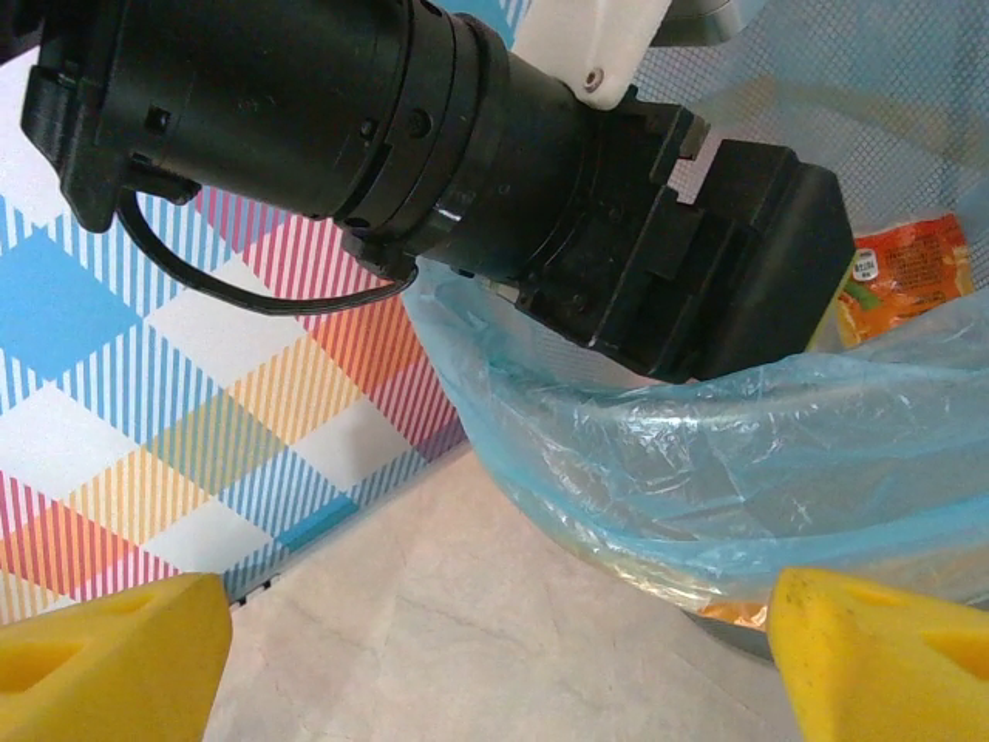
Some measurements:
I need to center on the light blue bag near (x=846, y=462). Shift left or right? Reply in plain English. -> right
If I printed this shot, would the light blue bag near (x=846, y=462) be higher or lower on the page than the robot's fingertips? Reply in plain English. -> In the shot, the light blue bag near (x=846, y=462) appears higher than the robot's fingertips.
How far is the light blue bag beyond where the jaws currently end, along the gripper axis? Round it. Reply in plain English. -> 5 cm ahead.
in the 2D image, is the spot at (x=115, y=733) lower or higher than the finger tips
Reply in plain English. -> The spot at (x=115, y=733) is lower in the 2D image.
